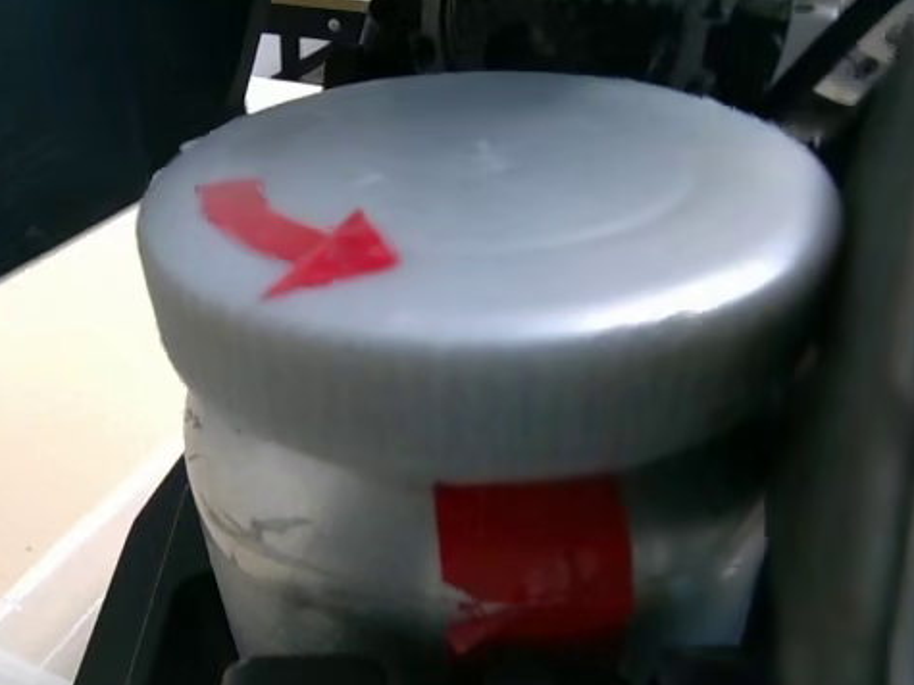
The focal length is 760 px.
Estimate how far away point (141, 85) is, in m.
0.11
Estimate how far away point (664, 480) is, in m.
0.06
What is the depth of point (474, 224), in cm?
6.1
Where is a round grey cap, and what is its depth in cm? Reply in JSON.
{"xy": [583, 293], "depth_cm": 5.3}
